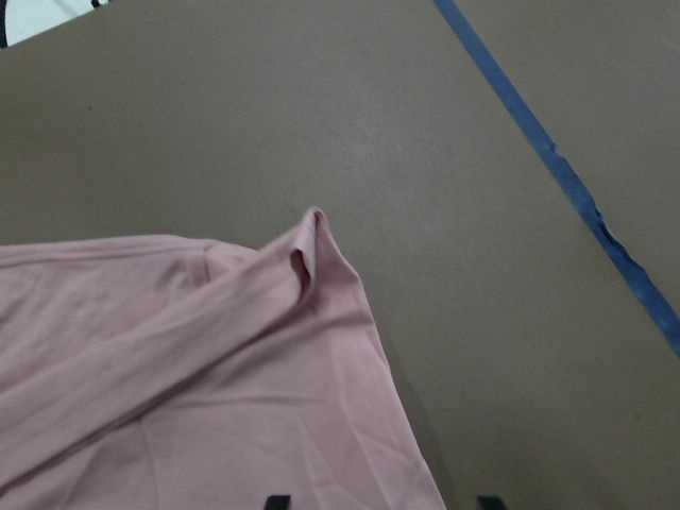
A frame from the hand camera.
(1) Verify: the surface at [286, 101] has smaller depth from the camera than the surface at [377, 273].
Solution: No
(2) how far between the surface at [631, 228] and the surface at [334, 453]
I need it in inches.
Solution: Roughly 6.6 inches
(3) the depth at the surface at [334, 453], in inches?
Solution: Roughly 8.0 inches
